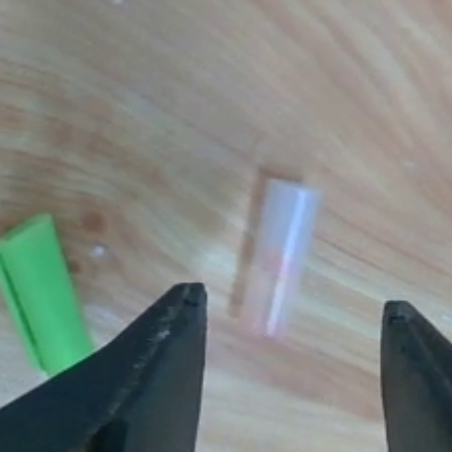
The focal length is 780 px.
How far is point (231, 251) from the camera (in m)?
0.20
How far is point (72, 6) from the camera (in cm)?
16.7
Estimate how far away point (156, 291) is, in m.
0.19
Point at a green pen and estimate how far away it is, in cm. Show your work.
Location: (28, 259)
Edge pixels: (8, 307), (72, 285)
Span in pixels = √((72 − 8)² + (307 − 285)²) = 68 px
Actual span ≈ 1.5 cm
Depth = focal length × actual span ÷ span in pixels = 780 × 1.5 ÷ 68 = 17.2 cm
